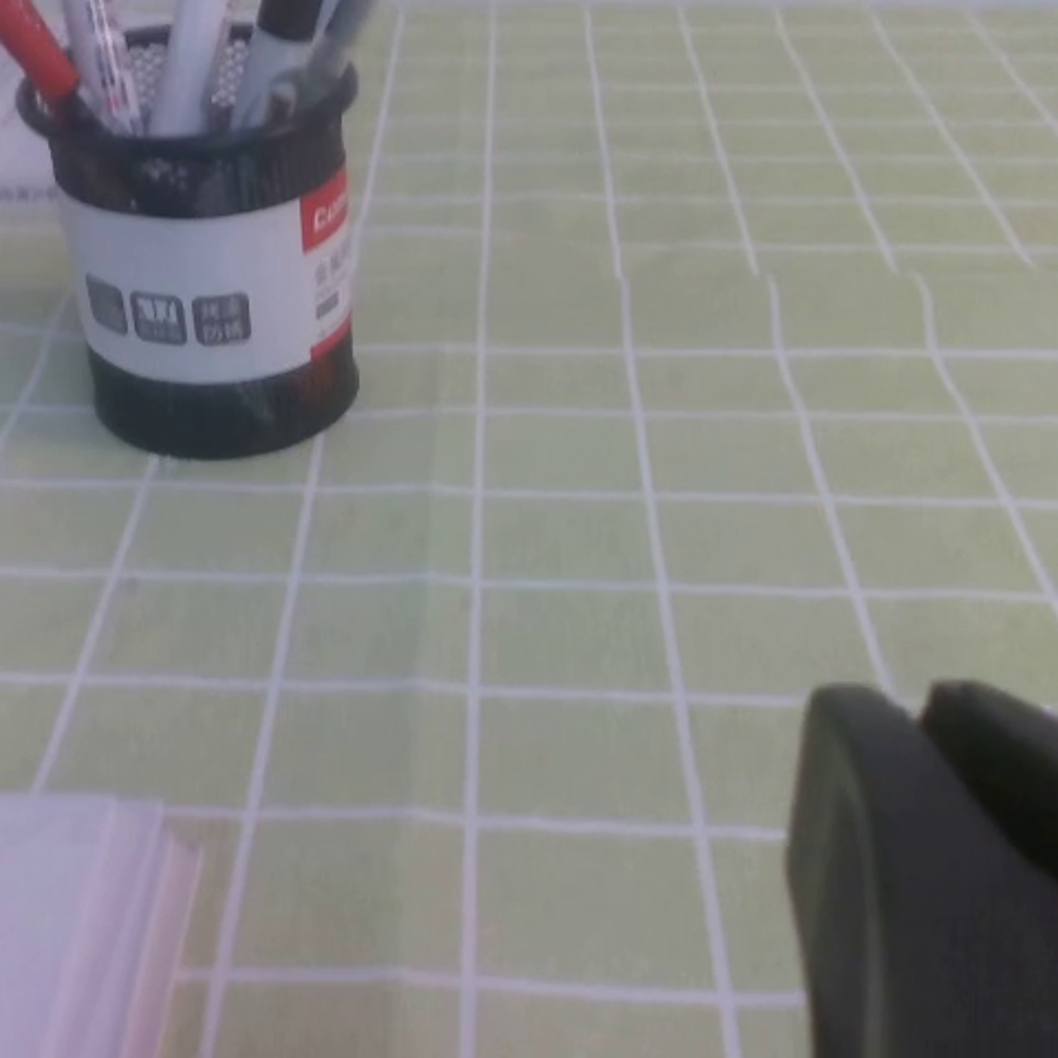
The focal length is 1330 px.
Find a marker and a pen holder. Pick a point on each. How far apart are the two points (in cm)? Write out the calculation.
Marker: pixel (281, 45), depth ~ 33.5 cm
Pen holder: pixel (208, 241), depth ~ 34.4 cm
Offset across the image ~ 5.1 cm
Depth offset = 34.4 - 33.5 = 0.9 cm
Total distance = sqrt(offset across the image**2 + depth offset**2) = sqrt(5.1**2 + 0.9**2) = 5.2 cm
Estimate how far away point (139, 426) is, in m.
0.388
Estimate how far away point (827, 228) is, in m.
0.494
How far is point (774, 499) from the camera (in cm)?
36.5
